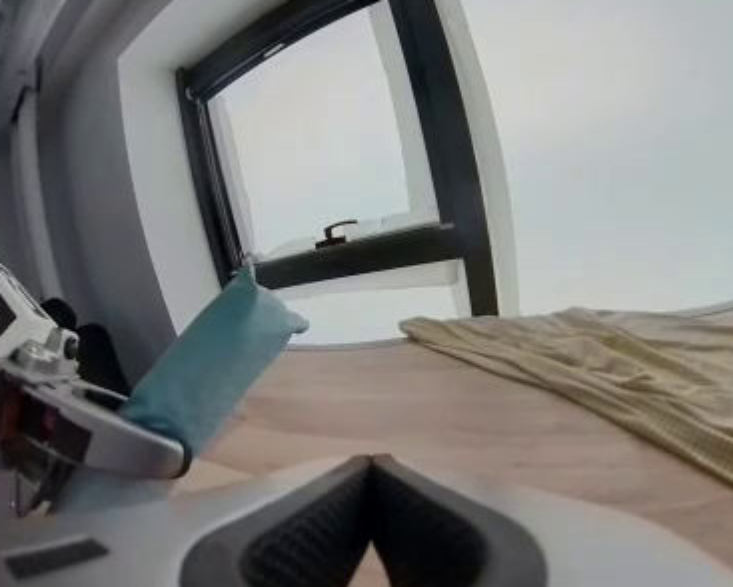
I'd like to know the distance between the spot at pixel 112,198 and the spot at pixel 490,384. (Unit: mm) Digits only.
Answer: 1280
Checking: how far is the spot at pixel 490,384 from my camera right now? (Unit: mm) Digits only.
Answer: 381
Say whether the spot at pixel 538,380 sits closer to the lens than the spot at pixel 238,250 does. True or false?
Answer: true
Let me check the distance from the spot at pixel 238,250 to the spot at pixel 264,152. (Unit: mm) Digits only.
Answer: 388
Can you see whether the spot at pixel 264,152 or the spot at pixel 510,88 is farther from the camera?
Answer: spot at pixel 264,152
